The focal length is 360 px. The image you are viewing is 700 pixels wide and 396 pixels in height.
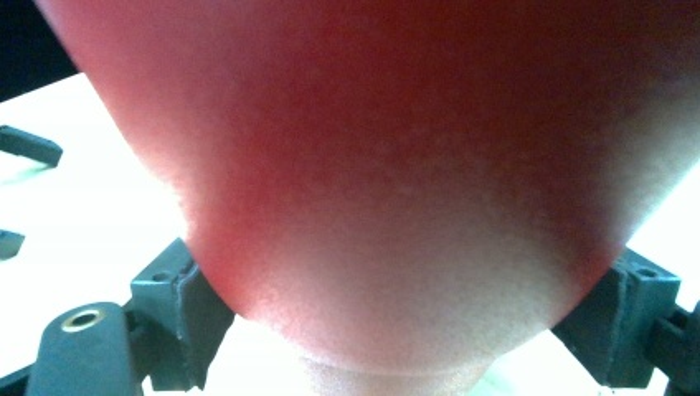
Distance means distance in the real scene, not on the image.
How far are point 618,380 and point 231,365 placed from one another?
17.2 cm

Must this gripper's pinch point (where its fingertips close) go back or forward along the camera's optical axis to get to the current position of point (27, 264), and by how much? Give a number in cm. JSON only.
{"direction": "forward", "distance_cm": 12.1}

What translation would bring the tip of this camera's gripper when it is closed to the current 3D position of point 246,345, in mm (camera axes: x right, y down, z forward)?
(-65, 74, 82)

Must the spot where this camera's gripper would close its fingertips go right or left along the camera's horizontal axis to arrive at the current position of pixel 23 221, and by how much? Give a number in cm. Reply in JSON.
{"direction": "left", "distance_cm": 24.5}

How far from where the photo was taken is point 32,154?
0.941ft

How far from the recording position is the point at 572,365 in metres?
0.185

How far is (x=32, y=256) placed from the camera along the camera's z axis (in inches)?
9.33

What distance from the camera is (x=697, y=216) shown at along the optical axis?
24.6cm

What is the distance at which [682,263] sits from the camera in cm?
22.1

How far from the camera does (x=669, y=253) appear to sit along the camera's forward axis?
226 millimetres

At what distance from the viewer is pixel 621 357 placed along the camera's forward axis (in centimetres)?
6.8

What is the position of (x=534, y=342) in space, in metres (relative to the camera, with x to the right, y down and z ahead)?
(0.100, 0.078, 0.193)

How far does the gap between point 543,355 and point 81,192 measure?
0.336 metres

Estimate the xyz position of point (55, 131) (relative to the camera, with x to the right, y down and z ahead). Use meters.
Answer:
(-0.276, -0.062, 0.334)

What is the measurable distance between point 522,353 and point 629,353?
137 mm

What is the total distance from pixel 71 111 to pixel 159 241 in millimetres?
221

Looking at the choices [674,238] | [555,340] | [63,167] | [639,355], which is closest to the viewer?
[639,355]

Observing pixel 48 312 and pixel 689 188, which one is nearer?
pixel 48 312

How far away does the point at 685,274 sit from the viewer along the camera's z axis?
8.46 inches

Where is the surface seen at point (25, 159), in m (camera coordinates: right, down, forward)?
(-0.279, -0.033, 0.307)

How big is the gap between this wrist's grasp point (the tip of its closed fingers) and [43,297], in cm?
22.7

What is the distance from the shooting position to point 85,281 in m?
0.223

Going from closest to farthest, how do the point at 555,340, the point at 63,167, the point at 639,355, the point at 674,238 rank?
the point at 639,355 < the point at 555,340 < the point at 674,238 < the point at 63,167

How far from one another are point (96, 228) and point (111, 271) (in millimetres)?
45

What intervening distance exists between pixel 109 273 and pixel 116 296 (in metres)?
0.020

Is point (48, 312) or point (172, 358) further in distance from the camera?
point (48, 312)
